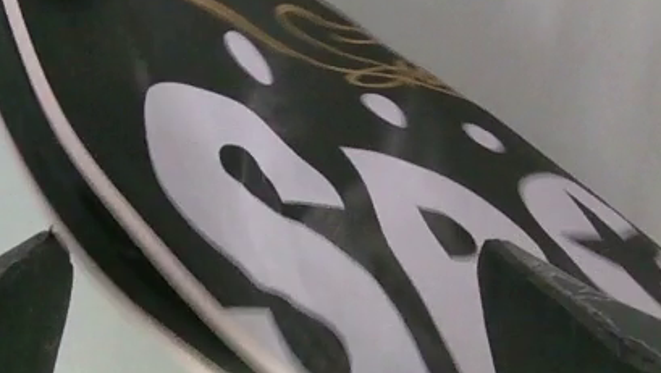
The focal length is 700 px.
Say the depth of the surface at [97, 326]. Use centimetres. 29.3cm.
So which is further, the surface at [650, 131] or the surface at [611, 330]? The surface at [650, 131].
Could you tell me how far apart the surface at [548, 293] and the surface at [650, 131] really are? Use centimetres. 52.5cm.
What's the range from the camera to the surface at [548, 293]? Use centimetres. 11.4cm.
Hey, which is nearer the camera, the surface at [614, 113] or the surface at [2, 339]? The surface at [2, 339].
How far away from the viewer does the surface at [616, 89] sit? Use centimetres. 55.1cm.
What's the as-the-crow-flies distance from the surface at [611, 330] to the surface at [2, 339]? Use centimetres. 9.3cm.
